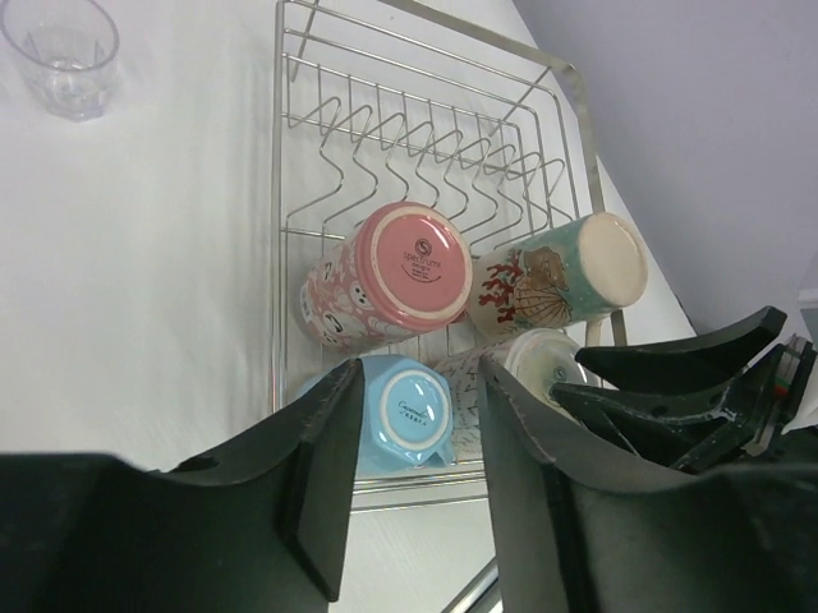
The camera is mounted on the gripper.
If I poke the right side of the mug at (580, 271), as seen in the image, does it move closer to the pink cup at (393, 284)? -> yes
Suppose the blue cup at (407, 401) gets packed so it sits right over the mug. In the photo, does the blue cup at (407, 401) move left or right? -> right
